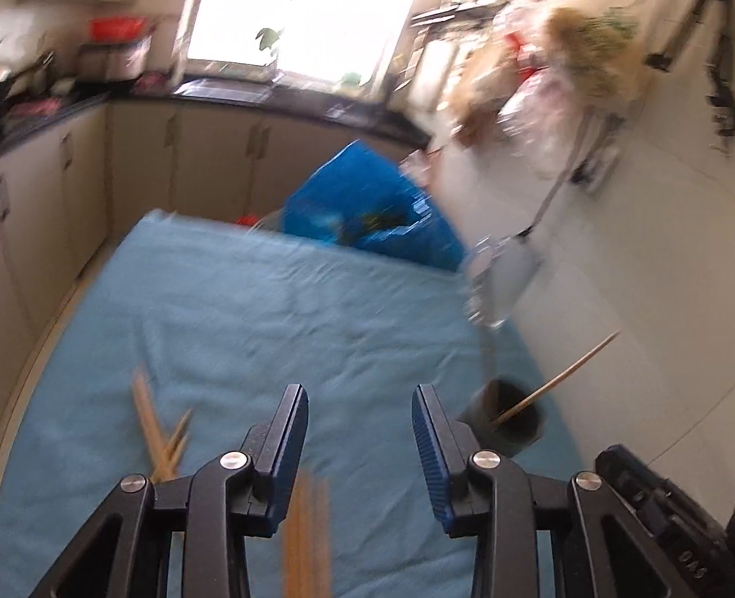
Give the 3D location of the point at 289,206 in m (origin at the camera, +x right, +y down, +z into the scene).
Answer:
(-0.168, -0.201, 0.724)

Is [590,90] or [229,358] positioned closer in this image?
[229,358]

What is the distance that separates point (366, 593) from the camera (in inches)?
8.55

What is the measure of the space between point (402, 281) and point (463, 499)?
0.550m

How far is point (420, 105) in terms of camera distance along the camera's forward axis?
147.1 centimetres

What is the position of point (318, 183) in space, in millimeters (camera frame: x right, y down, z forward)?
(-111, -261, 753)

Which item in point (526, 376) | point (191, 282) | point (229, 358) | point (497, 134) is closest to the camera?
point (229, 358)

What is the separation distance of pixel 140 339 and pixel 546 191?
2.758ft

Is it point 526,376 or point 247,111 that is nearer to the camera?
point 526,376

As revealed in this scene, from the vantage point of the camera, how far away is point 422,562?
25.4 cm

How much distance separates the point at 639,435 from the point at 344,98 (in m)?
1.931

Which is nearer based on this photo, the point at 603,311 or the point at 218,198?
the point at 603,311

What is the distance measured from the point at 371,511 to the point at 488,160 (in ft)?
3.259

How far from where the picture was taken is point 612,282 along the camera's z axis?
1.728ft

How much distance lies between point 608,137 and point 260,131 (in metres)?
1.239

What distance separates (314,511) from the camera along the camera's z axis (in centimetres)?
26.7

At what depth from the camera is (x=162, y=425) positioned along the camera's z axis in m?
0.274

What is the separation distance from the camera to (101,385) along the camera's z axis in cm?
27.1

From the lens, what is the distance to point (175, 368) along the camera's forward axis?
1.075 ft

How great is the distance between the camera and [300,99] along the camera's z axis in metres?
1.368

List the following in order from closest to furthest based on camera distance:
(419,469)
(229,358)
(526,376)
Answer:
(419,469)
(229,358)
(526,376)

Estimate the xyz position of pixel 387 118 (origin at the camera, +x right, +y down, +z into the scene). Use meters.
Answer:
(0.109, -0.948, 1.655)

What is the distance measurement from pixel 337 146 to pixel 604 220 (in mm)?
1115
